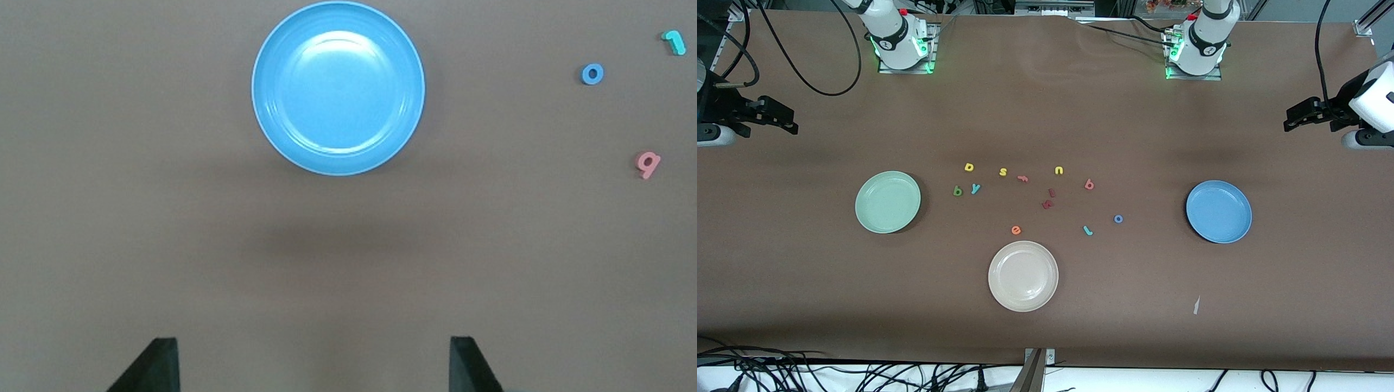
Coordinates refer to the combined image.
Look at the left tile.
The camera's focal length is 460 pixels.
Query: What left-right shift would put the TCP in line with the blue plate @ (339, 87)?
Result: Right by 0.4 centimetres
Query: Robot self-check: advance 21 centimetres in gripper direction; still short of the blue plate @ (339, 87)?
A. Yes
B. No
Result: A. Yes
